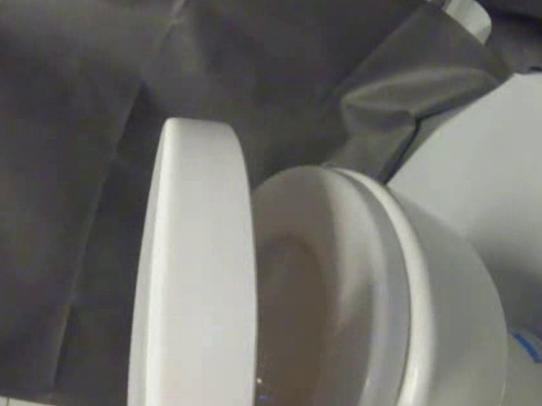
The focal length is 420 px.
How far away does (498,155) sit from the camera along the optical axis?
2.045ft

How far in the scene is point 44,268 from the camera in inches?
34.09

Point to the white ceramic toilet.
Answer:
(437, 352)

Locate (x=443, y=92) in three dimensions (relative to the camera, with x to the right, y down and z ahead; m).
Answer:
(0.347, -0.274, 0.778)

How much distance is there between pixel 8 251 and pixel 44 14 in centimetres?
61.7

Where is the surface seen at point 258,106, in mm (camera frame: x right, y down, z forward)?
(-27, -252, 922)

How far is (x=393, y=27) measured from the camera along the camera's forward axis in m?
0.78

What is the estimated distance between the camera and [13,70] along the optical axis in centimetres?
71.5

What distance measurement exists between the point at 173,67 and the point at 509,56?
0.68 metres

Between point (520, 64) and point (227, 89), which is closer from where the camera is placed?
point (520, 64)

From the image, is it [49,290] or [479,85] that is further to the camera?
[49,290]

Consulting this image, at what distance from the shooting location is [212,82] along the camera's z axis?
87.6 cm

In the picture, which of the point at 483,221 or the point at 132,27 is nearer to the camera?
the point at 483,221

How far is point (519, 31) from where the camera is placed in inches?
22.89

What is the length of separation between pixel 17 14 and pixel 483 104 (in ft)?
3.15

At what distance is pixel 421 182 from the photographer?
2.667 feet

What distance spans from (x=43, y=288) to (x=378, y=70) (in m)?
0.96

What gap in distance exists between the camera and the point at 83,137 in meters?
0.83
